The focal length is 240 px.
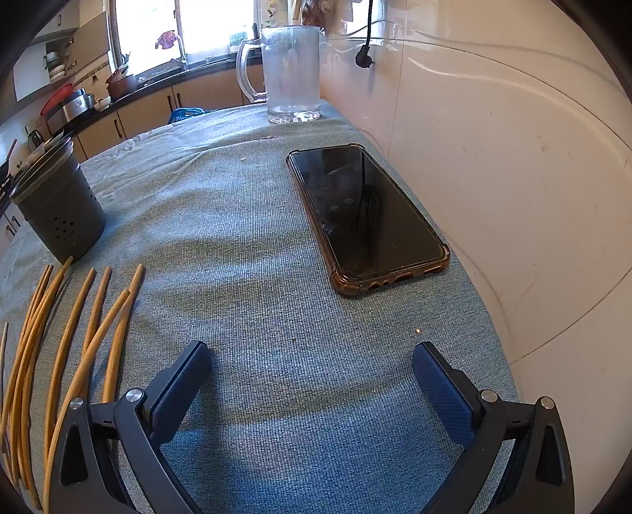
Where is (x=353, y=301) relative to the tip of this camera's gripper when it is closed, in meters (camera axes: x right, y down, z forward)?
(0.022, -0.021, 0.001)

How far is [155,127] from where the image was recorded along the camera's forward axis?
3.184ft

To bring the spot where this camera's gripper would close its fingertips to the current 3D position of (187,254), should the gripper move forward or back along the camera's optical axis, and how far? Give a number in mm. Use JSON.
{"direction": "forward", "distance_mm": 22}

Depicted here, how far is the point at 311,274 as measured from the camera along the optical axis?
0.141m

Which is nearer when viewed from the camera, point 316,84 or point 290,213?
point 290,213

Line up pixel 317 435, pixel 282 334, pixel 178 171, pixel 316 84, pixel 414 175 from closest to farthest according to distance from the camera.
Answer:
pixel 317 435
pixel 282 334
pixel 178 171
pixel 316 84
pixel 414 175

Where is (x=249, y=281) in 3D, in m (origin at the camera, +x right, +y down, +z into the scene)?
(-0.036, 0.005, 0.138)

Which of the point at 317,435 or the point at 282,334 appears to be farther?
the point at 282,334

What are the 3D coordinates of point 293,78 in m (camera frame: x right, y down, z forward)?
(-0.024, -0.260, 0.246)

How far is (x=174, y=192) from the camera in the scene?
197mm

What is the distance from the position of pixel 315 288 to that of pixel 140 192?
22.2cm

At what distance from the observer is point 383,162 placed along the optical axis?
8.45 inches

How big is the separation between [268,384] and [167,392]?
4.9 cm

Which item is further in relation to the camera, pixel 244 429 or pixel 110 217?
pixel 110 217

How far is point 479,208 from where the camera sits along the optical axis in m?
0.249

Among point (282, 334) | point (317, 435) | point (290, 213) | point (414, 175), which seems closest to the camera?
point (317, 435)

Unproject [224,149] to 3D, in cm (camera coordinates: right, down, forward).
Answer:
(-10.1, -14.4, 24.4)

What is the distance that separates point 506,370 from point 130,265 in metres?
0.261

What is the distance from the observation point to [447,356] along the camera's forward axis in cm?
10.8

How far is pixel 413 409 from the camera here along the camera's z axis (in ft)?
0.307

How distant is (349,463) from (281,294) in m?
0.095

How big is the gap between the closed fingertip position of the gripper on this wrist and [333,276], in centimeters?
3.6

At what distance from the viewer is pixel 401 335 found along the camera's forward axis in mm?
117

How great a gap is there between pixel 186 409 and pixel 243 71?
1.327ft

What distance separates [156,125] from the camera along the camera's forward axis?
966 millimetres

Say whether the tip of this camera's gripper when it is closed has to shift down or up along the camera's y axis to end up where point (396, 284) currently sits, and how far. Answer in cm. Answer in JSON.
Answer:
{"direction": "up", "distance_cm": 3.0}

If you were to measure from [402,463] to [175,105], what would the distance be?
1.507m
